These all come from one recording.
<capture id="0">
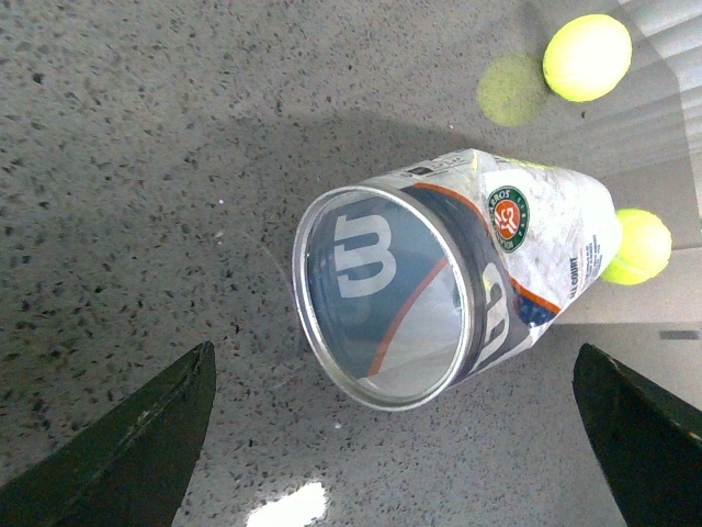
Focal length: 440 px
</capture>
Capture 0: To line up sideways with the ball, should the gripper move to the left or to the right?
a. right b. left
a. right
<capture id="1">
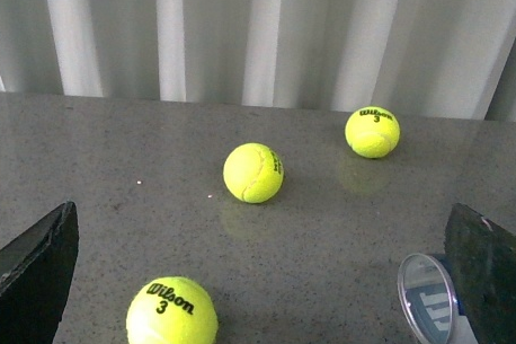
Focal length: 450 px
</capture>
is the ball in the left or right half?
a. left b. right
a. left
